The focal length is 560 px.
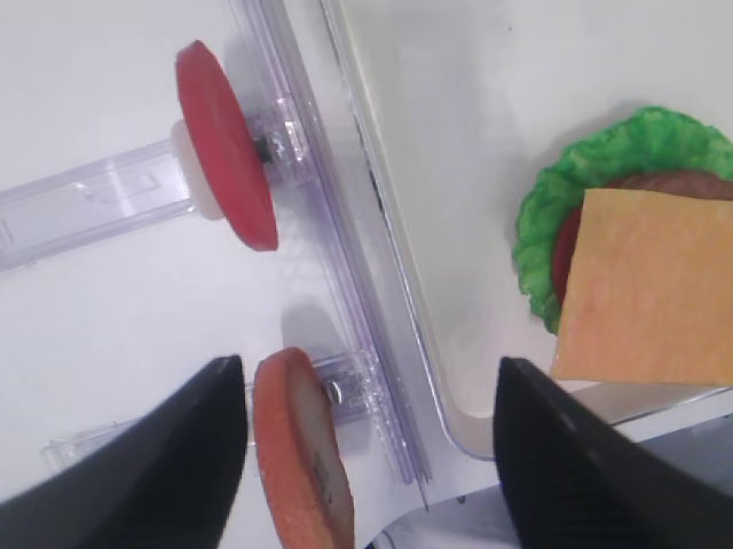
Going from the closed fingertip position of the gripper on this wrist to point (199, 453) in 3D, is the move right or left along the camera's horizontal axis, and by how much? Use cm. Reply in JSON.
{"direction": "left", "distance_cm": 2.8}

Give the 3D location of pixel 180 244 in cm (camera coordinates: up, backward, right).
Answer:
(0.3, -27.1, -9.0)

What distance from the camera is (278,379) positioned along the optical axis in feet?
0.727

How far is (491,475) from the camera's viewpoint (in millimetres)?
317

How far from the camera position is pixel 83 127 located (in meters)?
0.254

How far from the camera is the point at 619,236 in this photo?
237 millimetres

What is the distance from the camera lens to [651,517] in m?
0.064

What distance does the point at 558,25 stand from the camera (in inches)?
10.21

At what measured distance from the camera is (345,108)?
0.846 feet

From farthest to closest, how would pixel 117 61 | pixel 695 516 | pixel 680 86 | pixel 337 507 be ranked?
pixel 680 86 → pixel 117 61 → pixel 337 507 → pixel 695 516

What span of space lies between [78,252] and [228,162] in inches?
4.91

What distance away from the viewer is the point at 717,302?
246mm

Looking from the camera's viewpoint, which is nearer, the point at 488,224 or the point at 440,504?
the point at 488,224

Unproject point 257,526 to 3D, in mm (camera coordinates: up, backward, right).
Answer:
(-153, -313, -61)

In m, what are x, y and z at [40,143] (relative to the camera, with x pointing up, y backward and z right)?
(0.048, -0.254, -0.147)

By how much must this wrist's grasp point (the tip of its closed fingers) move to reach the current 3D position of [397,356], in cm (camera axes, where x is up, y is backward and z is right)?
(-2.8, -17.1, 1.5)

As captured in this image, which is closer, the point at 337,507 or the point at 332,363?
the point at 337,507

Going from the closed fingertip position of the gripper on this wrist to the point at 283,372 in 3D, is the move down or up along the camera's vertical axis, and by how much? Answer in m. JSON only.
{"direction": "down", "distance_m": 0.021}

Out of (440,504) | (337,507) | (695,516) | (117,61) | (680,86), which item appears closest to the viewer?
(695,516)

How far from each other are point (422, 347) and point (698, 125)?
0.165 m

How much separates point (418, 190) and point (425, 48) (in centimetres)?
6.5

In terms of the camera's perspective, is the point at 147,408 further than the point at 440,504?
No

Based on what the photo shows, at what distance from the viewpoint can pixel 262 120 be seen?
258 mm

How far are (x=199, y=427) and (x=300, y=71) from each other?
0.636ft

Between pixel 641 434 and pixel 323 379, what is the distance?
0.184 meters

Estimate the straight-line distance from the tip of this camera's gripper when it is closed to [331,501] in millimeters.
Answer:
125

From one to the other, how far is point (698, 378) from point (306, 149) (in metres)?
0.204
